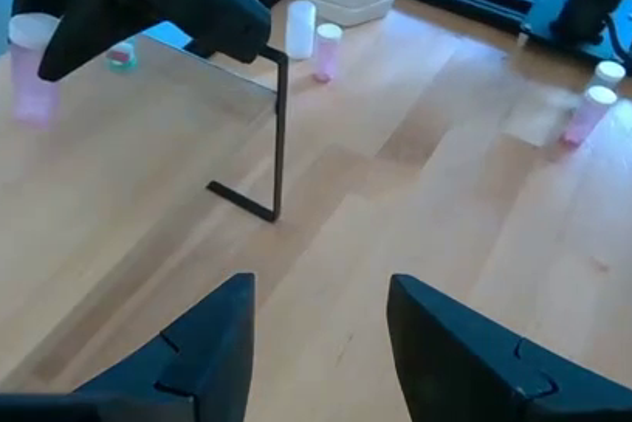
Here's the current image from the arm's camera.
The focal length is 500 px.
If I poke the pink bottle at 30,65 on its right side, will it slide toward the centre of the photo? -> No.
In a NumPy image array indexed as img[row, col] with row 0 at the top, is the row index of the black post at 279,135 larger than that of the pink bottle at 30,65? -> Yes.
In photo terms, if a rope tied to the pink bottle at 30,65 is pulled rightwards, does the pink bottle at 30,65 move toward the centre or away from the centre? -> Toward the centre.
